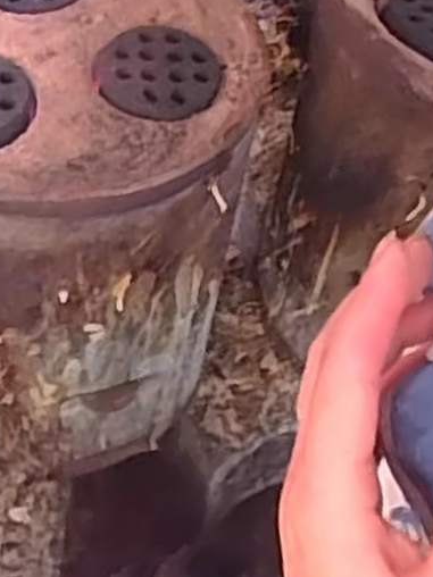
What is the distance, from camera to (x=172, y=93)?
72.7 centimetres

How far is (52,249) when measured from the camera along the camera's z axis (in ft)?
2.25

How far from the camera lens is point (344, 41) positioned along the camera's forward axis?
79.5 centimetres

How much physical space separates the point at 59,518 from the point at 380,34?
24.10 inches

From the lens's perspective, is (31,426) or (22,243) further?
(31,426)

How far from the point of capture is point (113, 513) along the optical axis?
1342mm

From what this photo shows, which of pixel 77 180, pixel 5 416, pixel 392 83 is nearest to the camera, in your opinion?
pixel 77 180

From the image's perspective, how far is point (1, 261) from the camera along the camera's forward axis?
69.3 centimetres

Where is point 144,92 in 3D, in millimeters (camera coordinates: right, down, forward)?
(-58, -161, 724)

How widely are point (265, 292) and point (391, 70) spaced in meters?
0.46

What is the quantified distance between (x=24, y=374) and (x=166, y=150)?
271 millimetres

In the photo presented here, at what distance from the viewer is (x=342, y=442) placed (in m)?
0.27

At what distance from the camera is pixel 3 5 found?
76.2 centimetres

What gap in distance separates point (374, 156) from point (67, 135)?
0.30 metres

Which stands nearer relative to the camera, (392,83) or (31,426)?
(392,83)

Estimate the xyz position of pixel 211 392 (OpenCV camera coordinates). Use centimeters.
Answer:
(-0.7, 12.1, 110.6)

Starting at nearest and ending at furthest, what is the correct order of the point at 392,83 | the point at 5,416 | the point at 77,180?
the point at 77,180
the point at 392,83
the point at 5,416

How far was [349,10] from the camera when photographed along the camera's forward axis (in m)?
0.78

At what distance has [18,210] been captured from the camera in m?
0.65

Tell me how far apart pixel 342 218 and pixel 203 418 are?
31.3 cm

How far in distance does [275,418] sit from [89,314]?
0.40 meters

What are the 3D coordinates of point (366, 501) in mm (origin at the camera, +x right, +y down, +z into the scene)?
(41, 58, 267)

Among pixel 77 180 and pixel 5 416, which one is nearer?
pixel 77 180
